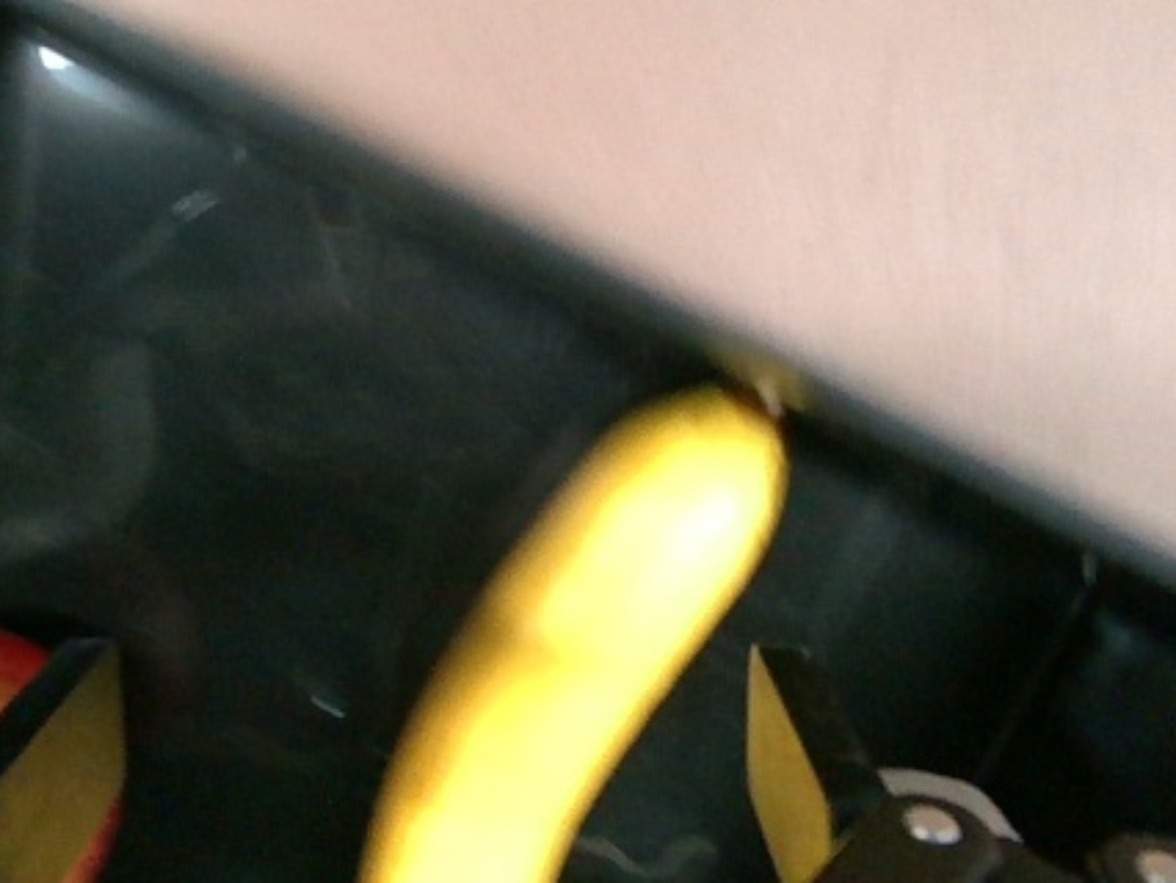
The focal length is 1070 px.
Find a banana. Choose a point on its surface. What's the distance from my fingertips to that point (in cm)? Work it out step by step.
Where the fingertips would meet: at (435, 705), depth ≈ 16.4 cm
Banana: at (644, 550), depth ≈ 20.9 cm
Forward = object depth − fingertip depth = 20.9 − 16.4 = 4.5 cm
Right of the fingertips ≈ 3.8 cm
Down from the fingertips ≈ -1.4 cm
Straight-line distance = √(forward² + right² + down²) = √(4.5² + 3.8² + (-1.4)²) = 6.1 cm
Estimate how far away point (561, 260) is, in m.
0.242
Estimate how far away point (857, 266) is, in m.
0.243
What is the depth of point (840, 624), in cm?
25.1
